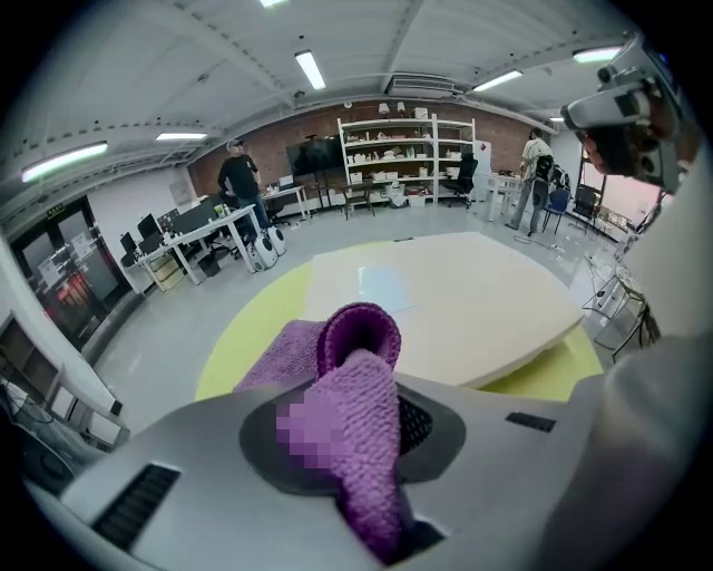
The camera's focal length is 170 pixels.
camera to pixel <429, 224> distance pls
2.29 m
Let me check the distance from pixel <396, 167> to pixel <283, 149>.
2.51 m
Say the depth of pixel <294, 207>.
3.70 m
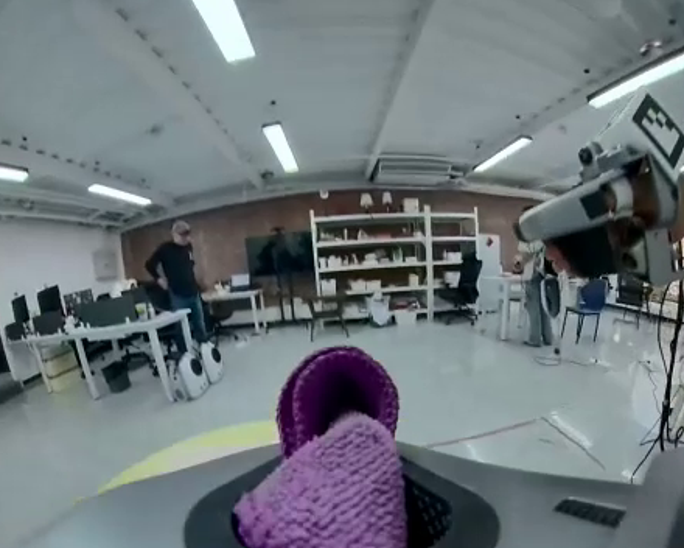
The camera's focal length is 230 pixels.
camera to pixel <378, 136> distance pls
2.82 m
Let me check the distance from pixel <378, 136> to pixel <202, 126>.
1.99 m
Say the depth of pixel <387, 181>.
4.04 m
